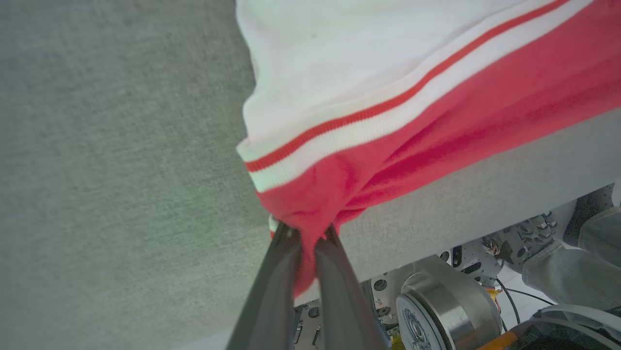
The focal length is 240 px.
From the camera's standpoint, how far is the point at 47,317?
0.429 ft

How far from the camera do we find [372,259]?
17.9cm

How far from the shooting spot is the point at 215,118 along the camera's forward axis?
0.345 ft

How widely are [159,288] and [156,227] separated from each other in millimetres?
43

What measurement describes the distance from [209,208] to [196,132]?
40mm

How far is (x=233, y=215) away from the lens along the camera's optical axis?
0.127 m

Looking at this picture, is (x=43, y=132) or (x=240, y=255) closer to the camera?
(x=43, y=132)

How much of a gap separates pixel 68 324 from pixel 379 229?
205mm

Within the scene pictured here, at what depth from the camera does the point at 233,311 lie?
151 millimetres

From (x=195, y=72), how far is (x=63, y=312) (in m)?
0.162

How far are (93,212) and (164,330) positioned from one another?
9.2 centimetres

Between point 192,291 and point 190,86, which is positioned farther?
point 192,291

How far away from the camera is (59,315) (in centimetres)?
13.2

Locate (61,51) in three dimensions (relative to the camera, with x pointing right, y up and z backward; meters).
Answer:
(-0.095, 0.046, -0.086)

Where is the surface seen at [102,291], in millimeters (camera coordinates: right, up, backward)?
(-118, -70, -131)

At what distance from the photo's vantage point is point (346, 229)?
16.4cm

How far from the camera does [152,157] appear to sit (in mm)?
107

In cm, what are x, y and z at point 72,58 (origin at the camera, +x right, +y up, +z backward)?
(-9.2, 4.3, -8.8)

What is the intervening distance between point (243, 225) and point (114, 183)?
0.064 metres

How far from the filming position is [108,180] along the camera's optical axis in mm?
107
